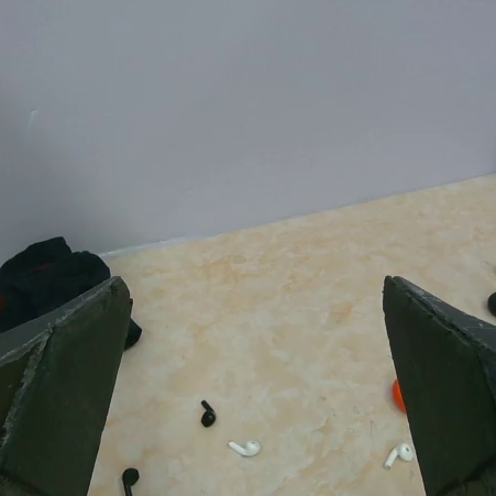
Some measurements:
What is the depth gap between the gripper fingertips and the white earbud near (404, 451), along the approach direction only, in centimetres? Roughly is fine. 3 cm.
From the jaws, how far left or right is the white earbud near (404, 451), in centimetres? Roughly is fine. Right 15 cm.
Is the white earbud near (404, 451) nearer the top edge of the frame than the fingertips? No.
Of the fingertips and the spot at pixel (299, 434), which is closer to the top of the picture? The fingertips.
